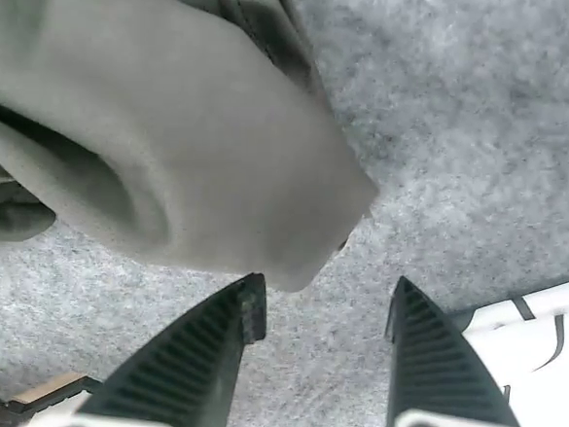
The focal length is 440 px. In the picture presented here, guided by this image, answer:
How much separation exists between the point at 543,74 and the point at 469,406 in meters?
0.125

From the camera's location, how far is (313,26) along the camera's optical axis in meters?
0.152

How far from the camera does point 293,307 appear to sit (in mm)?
219

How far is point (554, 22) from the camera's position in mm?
146

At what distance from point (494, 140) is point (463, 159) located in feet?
0.041

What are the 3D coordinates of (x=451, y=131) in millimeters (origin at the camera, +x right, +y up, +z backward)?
(63, 31, -167)

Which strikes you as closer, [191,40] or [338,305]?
[191,40]

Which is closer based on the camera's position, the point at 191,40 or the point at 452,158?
the point at 191,40

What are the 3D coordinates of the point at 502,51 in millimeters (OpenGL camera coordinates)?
(74, 55, -151)

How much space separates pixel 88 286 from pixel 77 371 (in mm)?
68

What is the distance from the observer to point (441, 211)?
185 mm

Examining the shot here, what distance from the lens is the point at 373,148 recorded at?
0.173 m

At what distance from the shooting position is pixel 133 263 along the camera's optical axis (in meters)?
0.213

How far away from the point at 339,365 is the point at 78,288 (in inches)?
5.56

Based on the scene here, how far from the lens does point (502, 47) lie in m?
0.151

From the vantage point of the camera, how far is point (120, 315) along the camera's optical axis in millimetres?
231

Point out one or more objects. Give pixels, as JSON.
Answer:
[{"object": "olive shirt", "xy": [171, 149]}]

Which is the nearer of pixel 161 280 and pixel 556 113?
pixel 556 113
